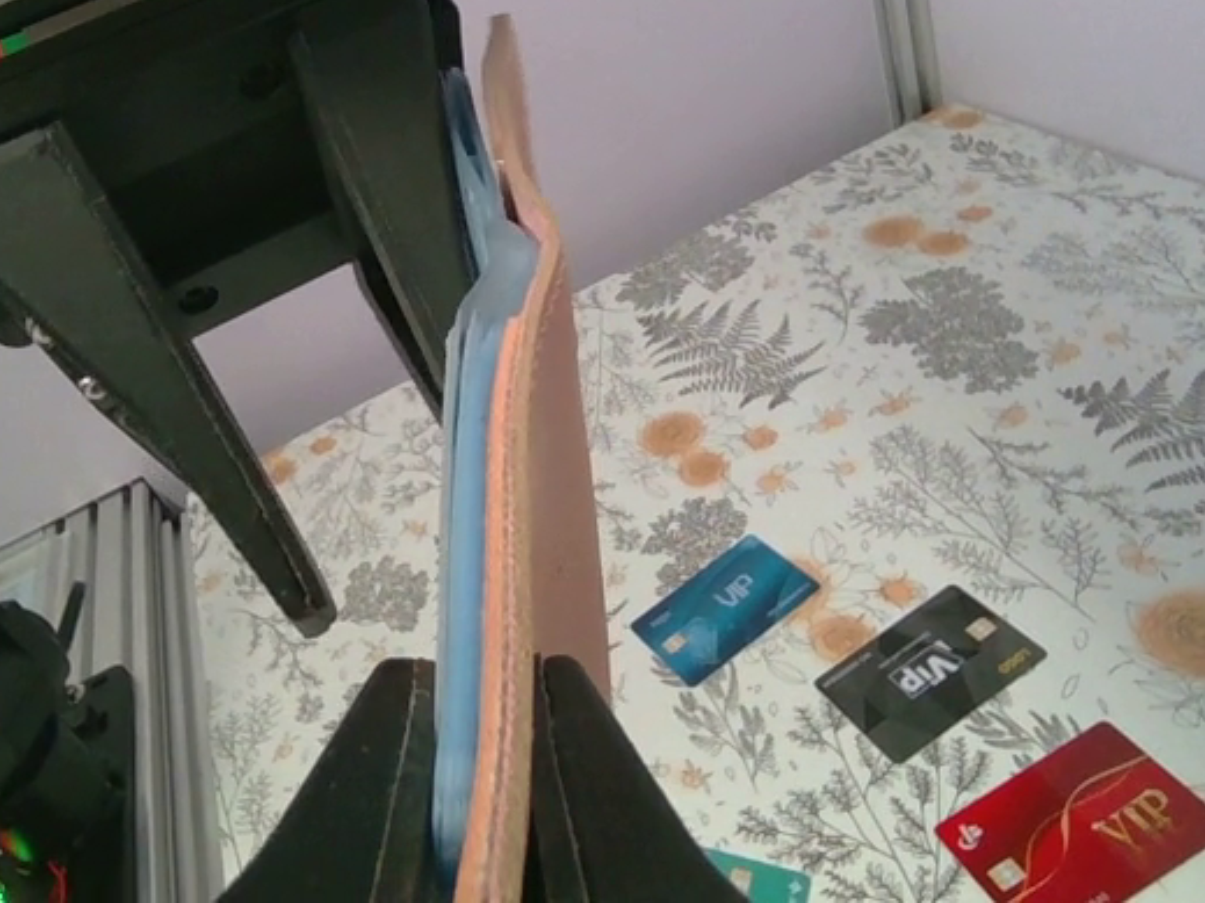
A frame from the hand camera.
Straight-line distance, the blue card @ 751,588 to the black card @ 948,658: 10 cm.
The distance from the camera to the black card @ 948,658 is 45 cm.
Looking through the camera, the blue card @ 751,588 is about 52 cm away.
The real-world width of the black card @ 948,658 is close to 5 cm.
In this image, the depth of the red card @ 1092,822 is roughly 37 cm.
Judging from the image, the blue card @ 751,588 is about 8 cm long.
